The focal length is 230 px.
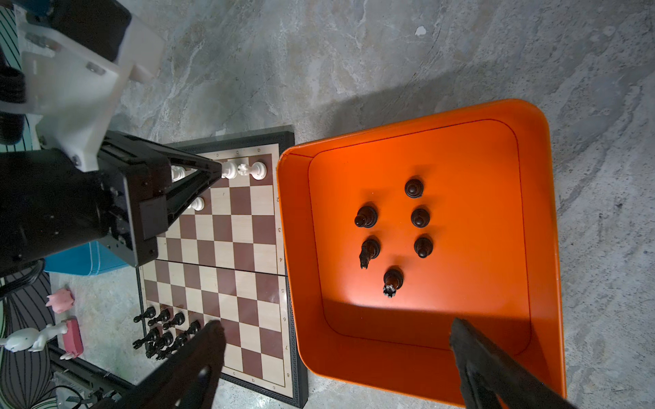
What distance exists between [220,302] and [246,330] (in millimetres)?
48

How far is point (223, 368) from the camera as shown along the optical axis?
0.986ft

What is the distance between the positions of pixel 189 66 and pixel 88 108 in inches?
8.32

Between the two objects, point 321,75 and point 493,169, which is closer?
point 493,169

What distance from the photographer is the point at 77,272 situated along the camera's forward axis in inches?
13.78

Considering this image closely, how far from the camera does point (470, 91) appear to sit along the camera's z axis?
7.32 inches

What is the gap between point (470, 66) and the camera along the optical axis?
0.184 metres

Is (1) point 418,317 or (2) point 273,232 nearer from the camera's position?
(1) point 418,317

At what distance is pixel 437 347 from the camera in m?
0.209

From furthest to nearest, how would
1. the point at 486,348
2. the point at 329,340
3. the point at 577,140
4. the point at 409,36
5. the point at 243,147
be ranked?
the point at 243,147
the point at 329,340
the point at 409,36
the point at 577,140
the point at 486,348

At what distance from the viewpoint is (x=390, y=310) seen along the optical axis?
222mm

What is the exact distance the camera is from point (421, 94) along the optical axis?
7.85 inches

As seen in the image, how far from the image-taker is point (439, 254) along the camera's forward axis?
7.92 inches

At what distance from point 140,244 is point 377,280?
0.613 feet

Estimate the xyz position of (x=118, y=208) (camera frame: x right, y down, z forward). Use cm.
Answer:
(-13.0, 0.4, 13.7)

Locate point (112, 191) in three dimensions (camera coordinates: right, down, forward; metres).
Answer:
(-0.132, -0.006, 0.135)

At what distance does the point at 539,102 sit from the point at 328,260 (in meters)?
0.215

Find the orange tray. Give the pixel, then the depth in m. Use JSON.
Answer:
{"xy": [538, 212], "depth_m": 0.146}
